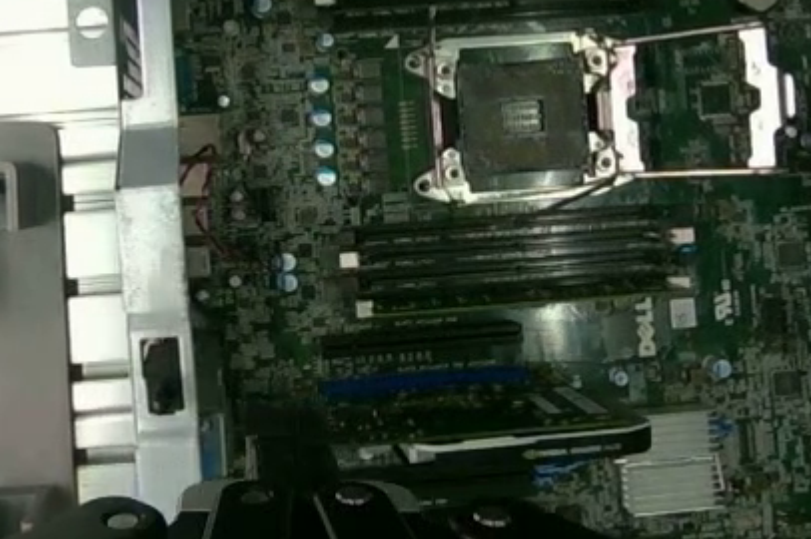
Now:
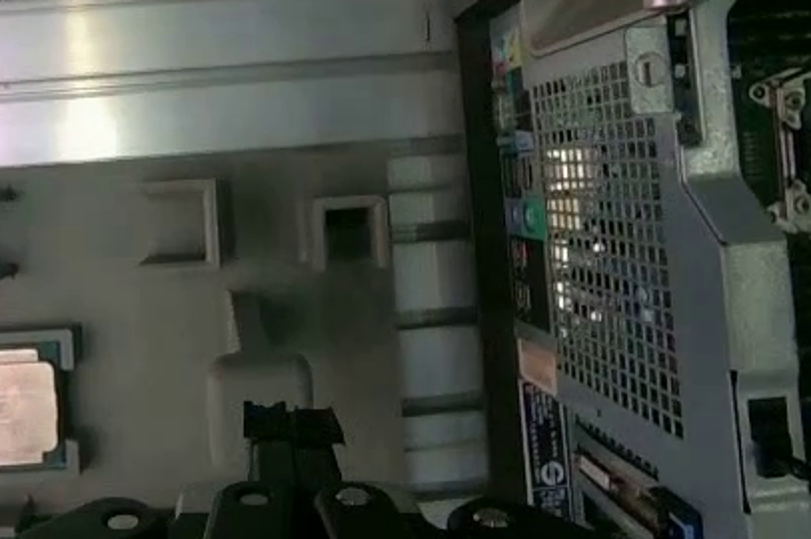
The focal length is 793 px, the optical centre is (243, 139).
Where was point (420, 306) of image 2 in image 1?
[86, 273]
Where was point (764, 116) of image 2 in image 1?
[418, 86]
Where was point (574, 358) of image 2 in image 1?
hidden
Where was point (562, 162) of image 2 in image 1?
hidden
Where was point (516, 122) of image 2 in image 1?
hidden
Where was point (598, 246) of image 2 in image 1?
hidden
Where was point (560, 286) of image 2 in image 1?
hidden
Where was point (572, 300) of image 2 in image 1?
hidden
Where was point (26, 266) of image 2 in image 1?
out of view
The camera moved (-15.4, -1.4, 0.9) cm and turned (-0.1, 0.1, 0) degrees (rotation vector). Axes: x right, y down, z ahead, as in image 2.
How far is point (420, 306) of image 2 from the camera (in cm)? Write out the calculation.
Match in image 1: (86, 273)
Lens distortion: small
Corrected for the turn = (86, 273) rotated by (0.1, -0.1, 0) degrees = (85, 272)
Shift in x = 85 − 420 = -335 px
Pixels from centre = 85 − 243 = -158 px
Depth = (focal length × move right − pixels from centre × move ahead) / shift = (793 × (-15.4) − (-158) × 0.9) / (-335) = (-12212.2 − (-142.2)) / (-335) = -12070 / (-335) = 36.0 cm
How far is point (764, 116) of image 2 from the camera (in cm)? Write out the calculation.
Match in image 1: (418, 86)
Lens distortion: small
Corrected for the turn = (418, 86) rotated by (0.1, -0.1, 0) degrees = (417, 85)
Shift in x = 417 − 764 = -347 px
Pixels from centre = 417 − 243 = 174 px
Depth = (focal length × move right − pixels from centre × move ahead) / shift = (793 × (-15.4) − 174 × 0.9) / (-347) = (-12212.2 − 156.6) / (-347) = -12368.8 / (-347) = 35.6 cm
